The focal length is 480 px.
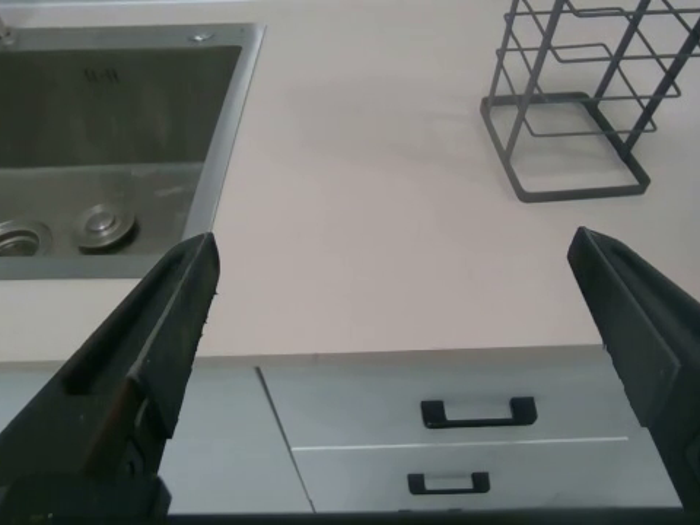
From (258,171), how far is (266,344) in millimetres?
194

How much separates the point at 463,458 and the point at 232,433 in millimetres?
284

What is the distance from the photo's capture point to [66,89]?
67.3 cm

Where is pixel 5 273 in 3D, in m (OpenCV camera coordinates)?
(-0.271, 0.009, 0.379)

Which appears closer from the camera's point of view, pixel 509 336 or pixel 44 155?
pixel 509 336

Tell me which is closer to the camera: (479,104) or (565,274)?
(565,274)

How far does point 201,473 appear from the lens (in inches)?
23.16

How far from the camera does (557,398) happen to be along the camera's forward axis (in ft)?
1.423

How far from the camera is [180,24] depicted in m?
0.682

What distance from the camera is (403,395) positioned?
41.4 cm

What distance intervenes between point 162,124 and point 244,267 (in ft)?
1.403

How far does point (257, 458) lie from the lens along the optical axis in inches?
21.50

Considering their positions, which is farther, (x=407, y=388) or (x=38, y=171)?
(x=38, y=171)

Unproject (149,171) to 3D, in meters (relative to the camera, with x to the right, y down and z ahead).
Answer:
(-0.307, -0.139, 0.739)

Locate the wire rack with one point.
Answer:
(568, 137)

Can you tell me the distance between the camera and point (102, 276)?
0.376 meters

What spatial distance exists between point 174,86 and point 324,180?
350 mm

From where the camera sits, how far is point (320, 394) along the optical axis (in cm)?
40.5
